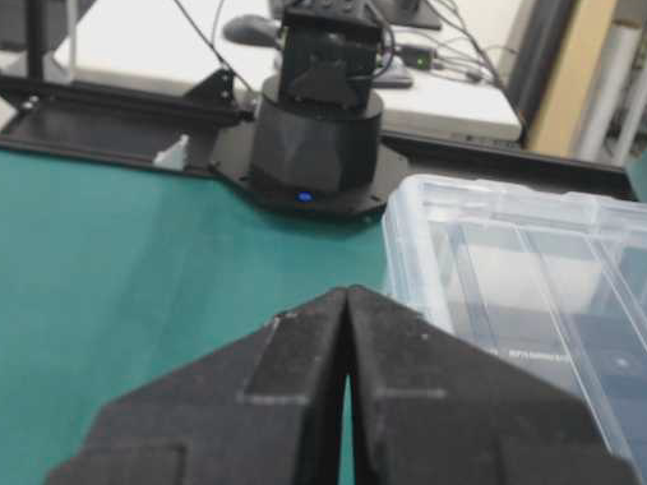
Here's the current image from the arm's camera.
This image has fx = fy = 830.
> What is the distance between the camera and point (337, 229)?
30.4 inches
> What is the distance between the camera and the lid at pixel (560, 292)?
20.4 inches
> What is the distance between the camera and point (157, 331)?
23.8 inches
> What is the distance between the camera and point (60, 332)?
23.1 inches
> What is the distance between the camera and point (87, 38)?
45.0 inches
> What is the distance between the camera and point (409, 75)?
46.3 inches
